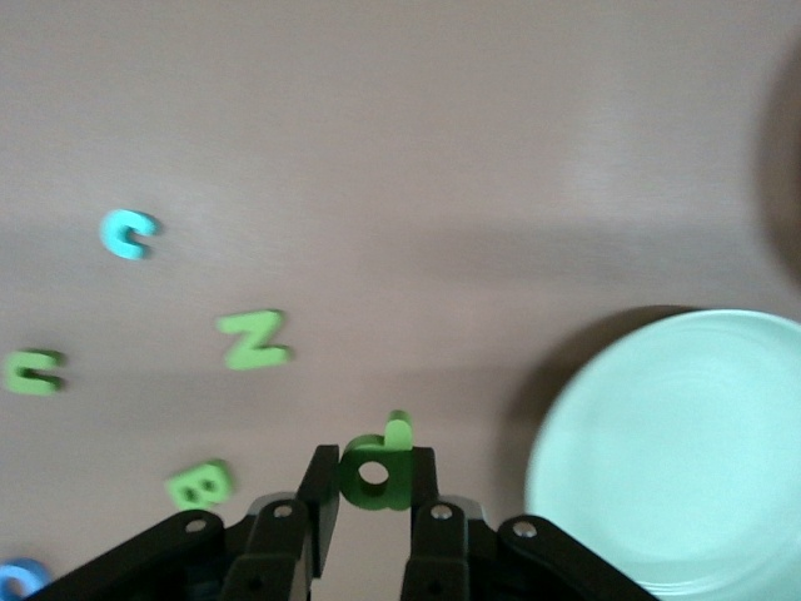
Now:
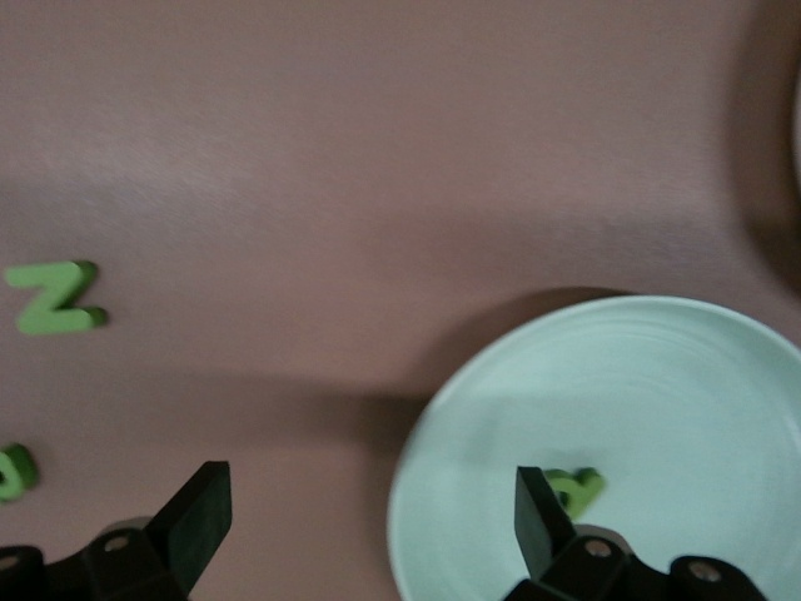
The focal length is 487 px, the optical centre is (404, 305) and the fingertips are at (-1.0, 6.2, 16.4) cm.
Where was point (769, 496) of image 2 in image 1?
out of view
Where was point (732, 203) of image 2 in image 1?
[757, 212]
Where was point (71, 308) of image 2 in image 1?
[268, 347]
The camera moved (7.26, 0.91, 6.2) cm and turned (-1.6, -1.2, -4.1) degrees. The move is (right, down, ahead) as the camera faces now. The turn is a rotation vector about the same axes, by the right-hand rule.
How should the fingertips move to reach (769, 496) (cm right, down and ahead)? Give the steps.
Same point in image 1: out of view, so can't triangulate
Estimated depth ≈ 21.6 cm
Right of the camera ≈ 16.4 cm
Down from the camera ≈ 8.6 cm
Offset = (right, down, depth) − fingertips = (16.4, 8.6, 21.6) − (-1.0, 6.2, 16.4) = (17.4, 2.4, 5.2) cm
Between the fingers? no
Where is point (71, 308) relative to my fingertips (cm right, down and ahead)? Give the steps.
Same point in image 1: (268, 347)
Lens distortion: small
With the camera's turn undone = (268, 347) rotated by (1.6, 1.2, 4.1) degrees = (277, 324)
Parallax in x = 277 − 71 = 206 px
Pixels from centre = 277 − 404 = -127 px
Depth = (focal length × move right − pixels from centre × move ahead) / parallax = (487 × 7.26 − (-127) × 6.2) / 206 = (3535.62 − (-787.4)) / 206 = 4323.02 / 206 = 21.0 cm
Right of the camera = (x − centre x) × depth / focal length = (71 − 404) × 21.0 / 487 = -14.4 cm
Down from the camera = (y − centre y) × depth / focal length = (308 − 305) × 21.0 / 487 = 0.1 cm
Offset = (right, down, depth) − fingertips = (-14.4, 0.1, 21.0) − (-1.0, 6.2, 16.4) = (-13.4, -6.1, 4.6) cm
Between the fingers? no
